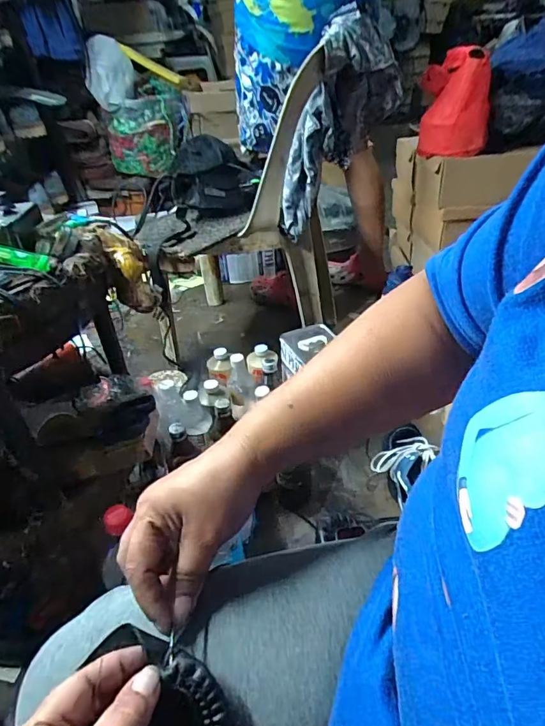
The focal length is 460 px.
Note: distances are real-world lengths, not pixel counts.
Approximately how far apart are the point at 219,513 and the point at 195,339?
111.4cm

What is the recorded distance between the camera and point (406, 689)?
0.185 metres

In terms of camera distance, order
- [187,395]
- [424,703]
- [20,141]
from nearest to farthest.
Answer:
[424,703] → [187,395] → [20,141]

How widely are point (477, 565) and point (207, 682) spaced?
0.189 m

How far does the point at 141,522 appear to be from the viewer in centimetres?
29.6

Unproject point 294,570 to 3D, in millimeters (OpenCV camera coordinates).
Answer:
(16, 147, 322)

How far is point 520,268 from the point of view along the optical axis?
9.36 inches

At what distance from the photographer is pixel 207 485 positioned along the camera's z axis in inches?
11.85

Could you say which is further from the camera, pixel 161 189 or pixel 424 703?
pixel 161 189

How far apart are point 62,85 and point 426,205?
125.1 centimetres

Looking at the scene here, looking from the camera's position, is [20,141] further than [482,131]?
Yes

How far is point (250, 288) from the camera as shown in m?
1.580

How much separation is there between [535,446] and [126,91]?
6.117ft

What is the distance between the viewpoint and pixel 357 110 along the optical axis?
93.0 centimetres

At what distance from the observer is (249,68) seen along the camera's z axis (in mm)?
1119

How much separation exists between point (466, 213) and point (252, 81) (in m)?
0.623

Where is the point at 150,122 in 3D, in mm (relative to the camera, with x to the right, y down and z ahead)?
(-432, -852, 1609)

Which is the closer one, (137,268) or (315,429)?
(315,429)

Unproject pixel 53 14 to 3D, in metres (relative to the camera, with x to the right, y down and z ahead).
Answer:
(-0.658, -1.046, 1.365)

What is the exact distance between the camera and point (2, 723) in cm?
64.4

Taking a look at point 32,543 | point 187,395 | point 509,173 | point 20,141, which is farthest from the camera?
point 20,141

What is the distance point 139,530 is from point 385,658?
162 mm

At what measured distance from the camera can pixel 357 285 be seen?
161.6 cm
